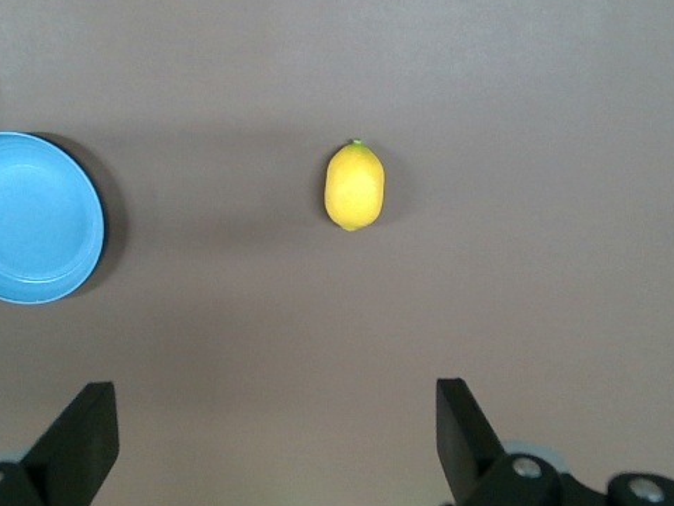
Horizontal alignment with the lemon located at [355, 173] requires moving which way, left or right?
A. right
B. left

A.

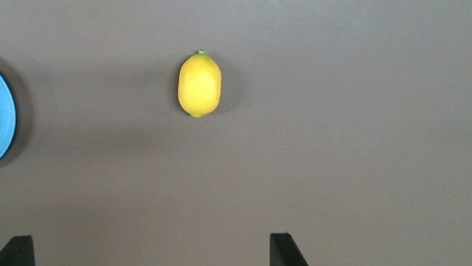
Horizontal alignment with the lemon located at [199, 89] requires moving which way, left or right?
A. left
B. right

B.

